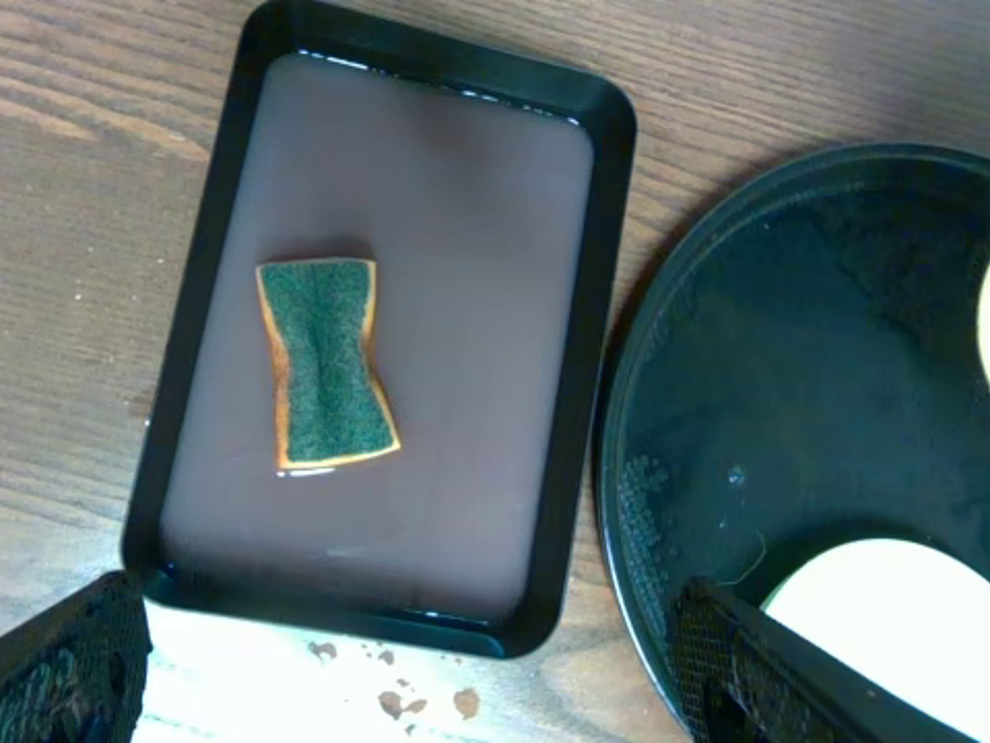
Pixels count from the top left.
[request] How wide does the green sponge measure (millimeters)?
[reply] 45 millimeters
[request] Measure how far the green sponge at [328, 364] and the rectangular dark-brown tray at [215, 269] are from each other. (Unit: millimeters)
[reply] 74 millimeters
[request] What's the end-to-end length of the green sponge (millimeters)?
[reply] 92 millimeters
[request] Between the green sponge and the black tray at [776, 351], which is nearer the lens?
[reply] the green sponge
